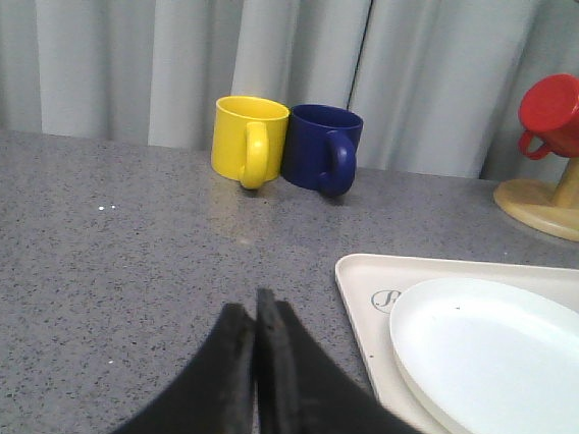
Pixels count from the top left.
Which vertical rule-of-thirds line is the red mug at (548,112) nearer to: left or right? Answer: right
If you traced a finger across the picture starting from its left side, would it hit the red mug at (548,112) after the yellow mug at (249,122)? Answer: yes
